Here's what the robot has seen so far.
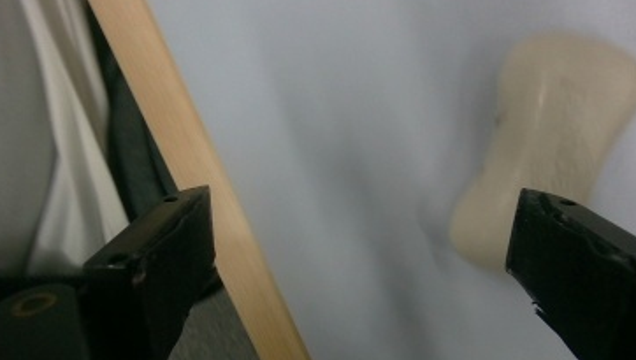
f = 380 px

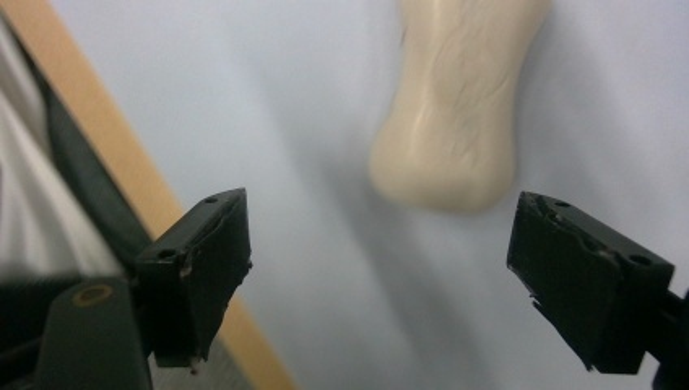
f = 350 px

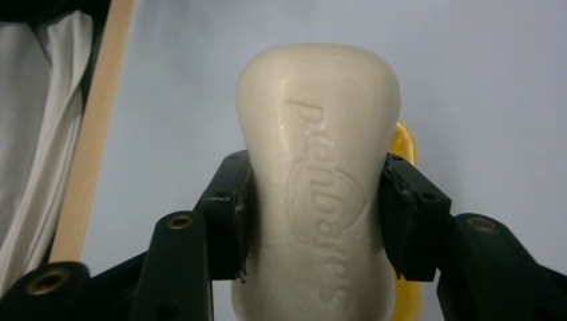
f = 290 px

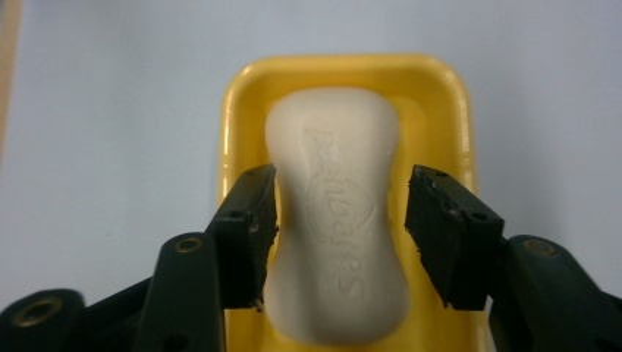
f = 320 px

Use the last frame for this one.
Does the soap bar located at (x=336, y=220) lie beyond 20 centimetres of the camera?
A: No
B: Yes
A
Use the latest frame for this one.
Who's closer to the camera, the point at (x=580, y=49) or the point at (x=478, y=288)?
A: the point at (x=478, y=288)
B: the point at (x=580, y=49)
A
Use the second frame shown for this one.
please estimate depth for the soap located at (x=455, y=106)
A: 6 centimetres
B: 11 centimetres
B
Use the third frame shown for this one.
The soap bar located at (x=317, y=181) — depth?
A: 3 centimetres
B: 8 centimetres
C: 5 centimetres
B
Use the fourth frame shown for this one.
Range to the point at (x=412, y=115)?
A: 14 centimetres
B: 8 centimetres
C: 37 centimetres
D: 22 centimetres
A
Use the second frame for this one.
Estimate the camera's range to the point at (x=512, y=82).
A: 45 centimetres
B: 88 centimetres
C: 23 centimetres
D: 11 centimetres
D
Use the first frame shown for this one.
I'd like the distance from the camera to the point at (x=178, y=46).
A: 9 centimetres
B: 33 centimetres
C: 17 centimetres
C
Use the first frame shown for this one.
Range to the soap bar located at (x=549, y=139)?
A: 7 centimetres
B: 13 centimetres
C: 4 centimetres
B
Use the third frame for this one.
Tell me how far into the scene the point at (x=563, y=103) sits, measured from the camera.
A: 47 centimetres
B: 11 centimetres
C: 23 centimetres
C
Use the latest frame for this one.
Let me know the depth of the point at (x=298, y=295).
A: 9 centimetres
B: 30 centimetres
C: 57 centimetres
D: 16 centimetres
A
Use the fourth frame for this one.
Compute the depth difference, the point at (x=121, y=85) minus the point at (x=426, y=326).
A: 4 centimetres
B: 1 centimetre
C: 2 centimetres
A
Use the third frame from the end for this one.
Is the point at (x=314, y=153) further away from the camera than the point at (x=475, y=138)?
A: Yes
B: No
A
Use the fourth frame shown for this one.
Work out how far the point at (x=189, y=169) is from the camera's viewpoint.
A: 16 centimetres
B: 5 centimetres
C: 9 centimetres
A
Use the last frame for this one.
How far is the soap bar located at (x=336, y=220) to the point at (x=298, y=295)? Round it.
2 centimetres
